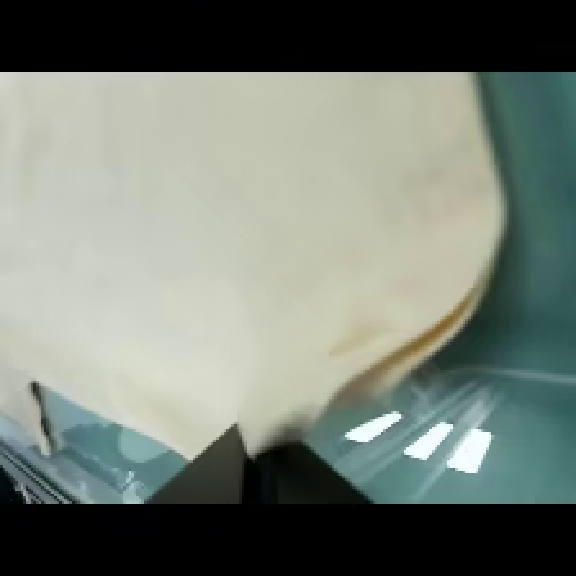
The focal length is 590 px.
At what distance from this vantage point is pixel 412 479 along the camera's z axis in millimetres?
186

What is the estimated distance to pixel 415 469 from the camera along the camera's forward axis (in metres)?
0.183

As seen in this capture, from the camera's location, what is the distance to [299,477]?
0.145 metres

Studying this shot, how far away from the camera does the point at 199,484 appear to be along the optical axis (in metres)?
0.140

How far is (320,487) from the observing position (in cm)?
13.9

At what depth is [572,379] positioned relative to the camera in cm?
13.5
